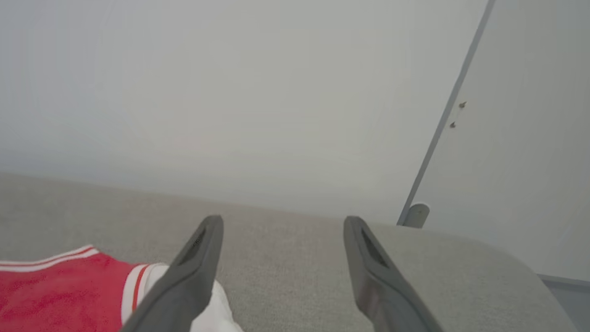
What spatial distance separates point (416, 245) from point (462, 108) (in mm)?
290

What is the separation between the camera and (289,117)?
0.514 meters

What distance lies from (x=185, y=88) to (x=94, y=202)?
224 mm

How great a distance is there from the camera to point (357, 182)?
0.569 metres

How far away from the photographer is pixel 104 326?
20.9cm

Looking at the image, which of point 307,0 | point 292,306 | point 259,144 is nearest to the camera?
point 292,306

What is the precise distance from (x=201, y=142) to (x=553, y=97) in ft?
1.995

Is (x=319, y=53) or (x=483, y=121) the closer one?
(x=319, y=53)

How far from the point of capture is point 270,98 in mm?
502

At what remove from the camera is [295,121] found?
0.518 m

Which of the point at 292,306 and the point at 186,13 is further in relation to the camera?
the point at 186,13

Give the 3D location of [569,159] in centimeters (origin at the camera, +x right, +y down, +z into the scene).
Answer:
(51.7, -1.2, 58.5)

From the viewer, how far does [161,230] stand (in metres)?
0.352

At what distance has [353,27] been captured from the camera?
446 millimetres

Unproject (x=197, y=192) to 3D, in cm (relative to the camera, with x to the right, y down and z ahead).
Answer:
(-19.5, 5.2, 59.9)

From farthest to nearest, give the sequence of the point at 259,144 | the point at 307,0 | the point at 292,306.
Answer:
the point at 259,144 > the point at 307,0 > the point at 292,306

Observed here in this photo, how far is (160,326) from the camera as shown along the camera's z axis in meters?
0.062

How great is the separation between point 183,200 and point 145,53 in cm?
24.0

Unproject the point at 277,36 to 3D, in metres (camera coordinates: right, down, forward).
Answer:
(-0.026, -0.185, 0.457)

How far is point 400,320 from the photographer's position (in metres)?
0.067

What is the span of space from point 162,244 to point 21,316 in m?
0.136

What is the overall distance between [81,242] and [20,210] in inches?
4.42

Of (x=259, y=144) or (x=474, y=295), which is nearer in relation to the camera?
(x=474, y=295)
